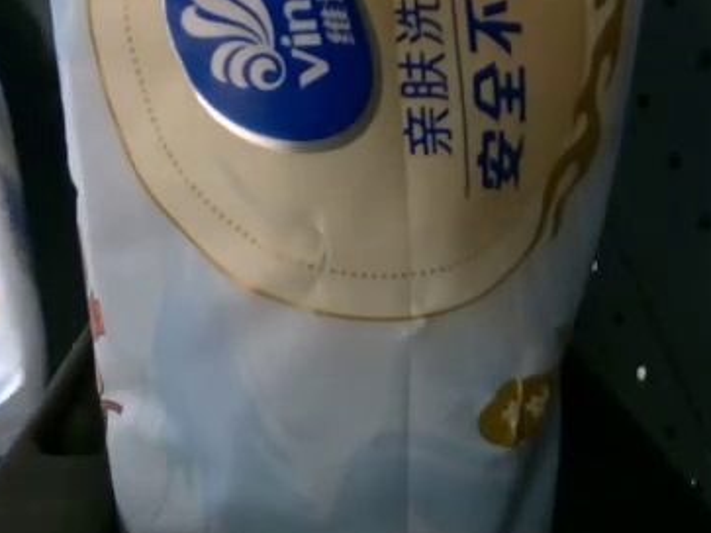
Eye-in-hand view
Operator: So how far away from us is the spot at pixel column 659, row 414 in this picture (cm)? Answer in a sentence.
Robot: The depth of the spot at pixel column 659, row 414 is 28.5 centimeters.
Operator: From the camera, how far is the spot at pixel column 647, row 294 (cm)? Answer in a sentence.
Robot: The z-distance from the camera to the spot at pixel column 647, row 294 is 28.0 centimeters.
Operator: What distance is the spot at pixel column 702, row 422 from the camera at (cm)? Answer in a sentence.
Robot: The camera's distance to the spot at pixel column 702, row 422 comes out to 27.1 centimeters.
Operator: does the spot at pixel column 649, row 61 exceed 60 centimeters in distance from the camera
Robot: no
Operator: From the camera, how far is the spot at pixel column 700, row 6 (cm)? Answer in a sentence.
Robot: From the viewpoint of this photo, the spot at pixel column 700, row 6 is 24.5 centimeters away.
Operator: Depth to the spot at pixel column 641, row 136, please. I need it in cm. Answer in a sentence.
Robot: Looking through the camera, the spot at pixel column 641, row 136 is about 26.9 centimeters away.
Operator: How far does the camera sit from the spot at pixel column 706, row 465 (cm)? Answer in a sentence.
Robot: In this image, the depth of the spot at pixel column 706, row 465 is roughly 27.2 centimeters.
Operator: Can you measure the spot at pixel column 649, row 61 to the spot at pixel column 641, row 136 (cm)? Answer in a sentence.
Robot: Measured point to point, the spot at pixel column 649, row 61 and the spot at pixel column 641, row 136 are 2.8 centimeters apart.
